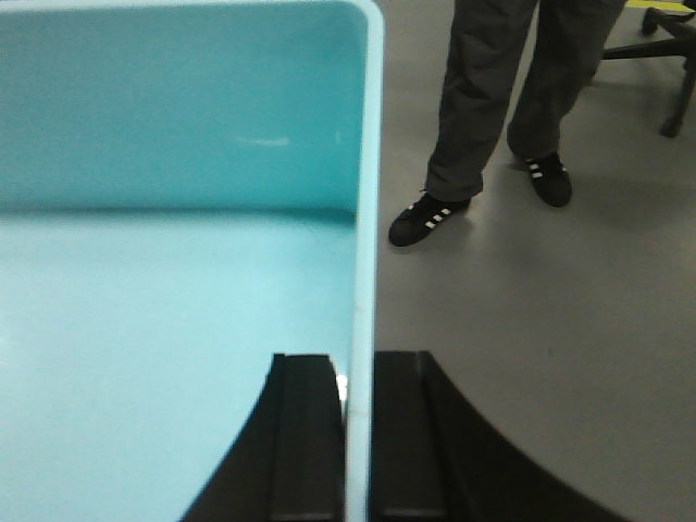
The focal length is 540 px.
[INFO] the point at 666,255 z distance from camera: 1.424 m
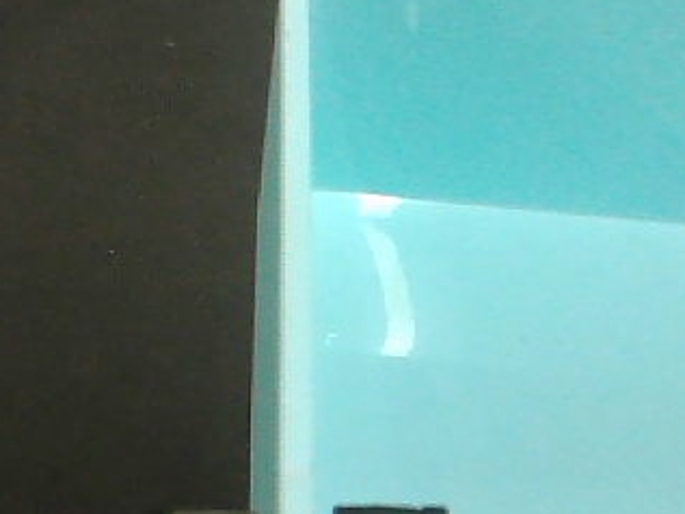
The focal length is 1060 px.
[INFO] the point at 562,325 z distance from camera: 0.250 m
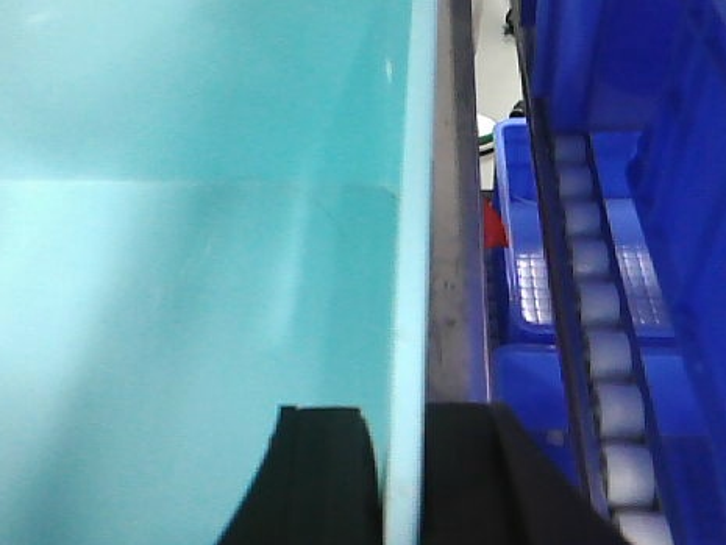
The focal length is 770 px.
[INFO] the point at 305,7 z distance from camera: 0.220 m
